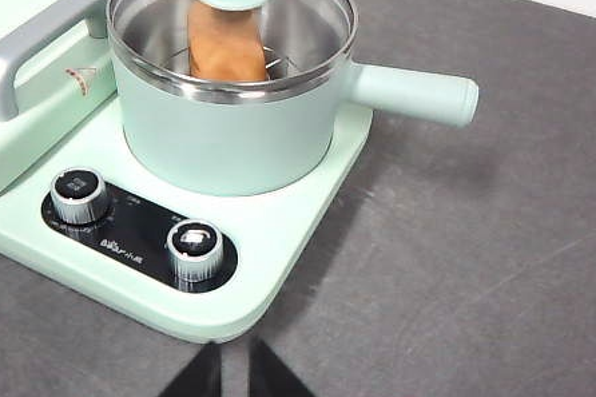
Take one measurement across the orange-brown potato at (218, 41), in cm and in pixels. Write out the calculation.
Physical span ~ 4.6 cm
Endpoints: (189, 41), (261, 41)
Apparent span = 261 - 189 = 72 px
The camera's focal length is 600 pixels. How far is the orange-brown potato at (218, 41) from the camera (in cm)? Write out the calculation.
Distance = focal length * physical span / apparent span = 600 * 4.6 / 72 = 38.3 cm
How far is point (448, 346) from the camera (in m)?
0.394
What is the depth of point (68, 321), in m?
0.398
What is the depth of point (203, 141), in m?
0.364
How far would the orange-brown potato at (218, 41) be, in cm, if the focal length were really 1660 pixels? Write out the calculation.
Distance = focal length * physical span / apparent span = 1660 * 4.6 / 72 = 106.1 cm
